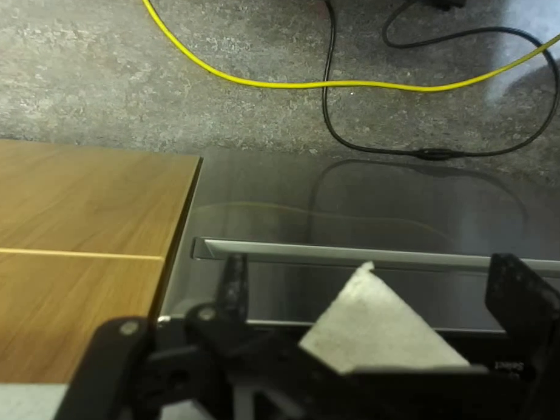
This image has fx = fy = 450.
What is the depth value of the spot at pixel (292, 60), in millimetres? About 916 millimetres from the camera.
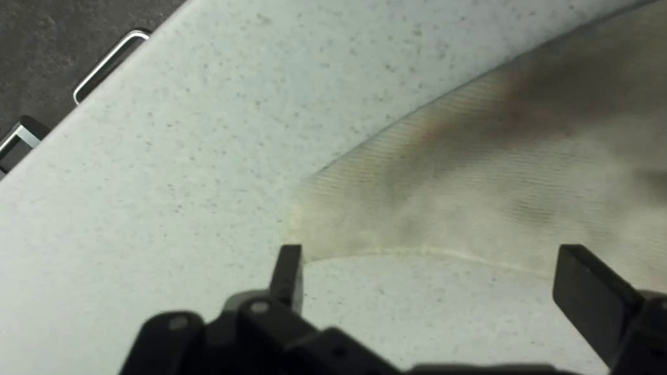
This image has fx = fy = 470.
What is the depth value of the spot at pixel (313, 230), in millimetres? About 255 millimetres from the camera.
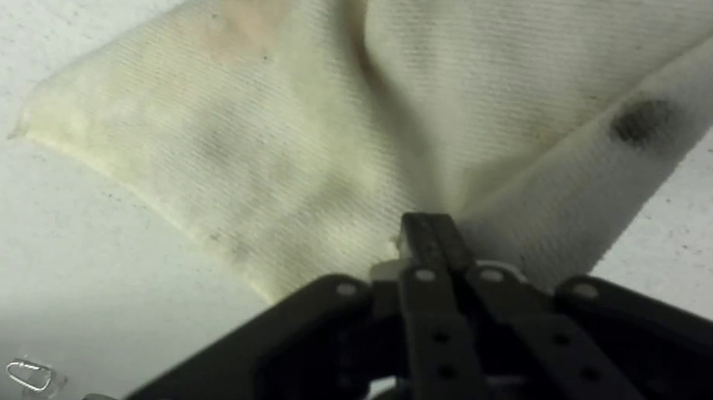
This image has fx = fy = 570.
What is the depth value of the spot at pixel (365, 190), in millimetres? About 223 millimetres from the camera.
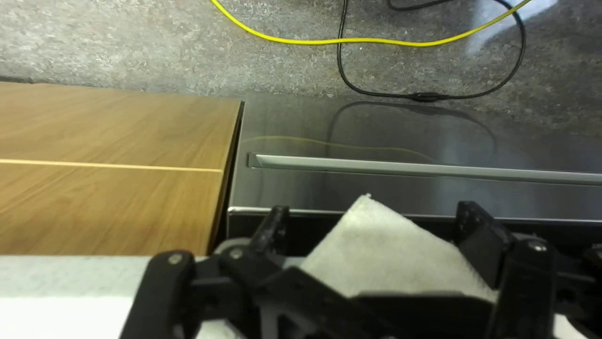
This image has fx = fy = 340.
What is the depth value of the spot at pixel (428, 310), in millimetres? About 90 millimetres from the camera.
